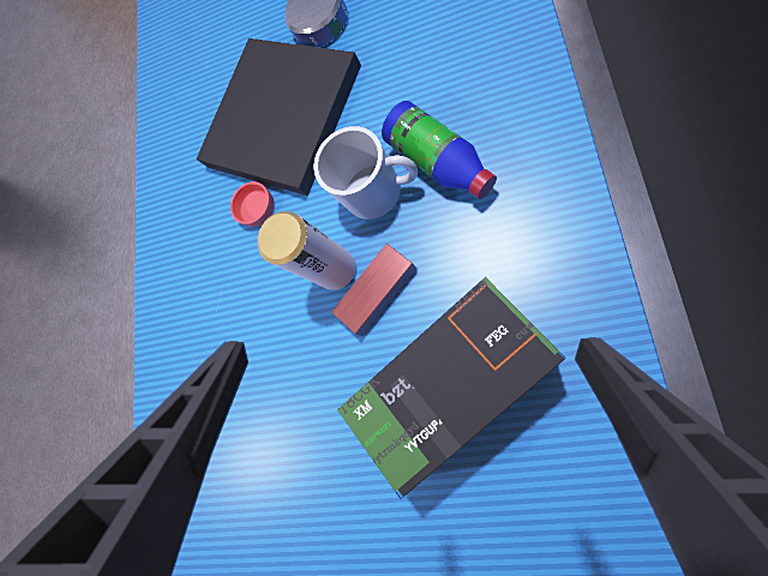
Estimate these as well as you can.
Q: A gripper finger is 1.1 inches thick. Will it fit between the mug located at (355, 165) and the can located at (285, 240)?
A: Yes.
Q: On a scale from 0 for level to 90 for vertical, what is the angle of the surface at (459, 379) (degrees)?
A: 0 deg.
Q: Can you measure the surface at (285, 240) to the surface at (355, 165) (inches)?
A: 7.0 inches.
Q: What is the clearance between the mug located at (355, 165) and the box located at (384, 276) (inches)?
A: 1.7 inches.
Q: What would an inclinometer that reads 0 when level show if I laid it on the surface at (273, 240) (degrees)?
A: 0 deg.
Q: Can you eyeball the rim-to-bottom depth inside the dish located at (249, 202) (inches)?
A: 0.6 inches.
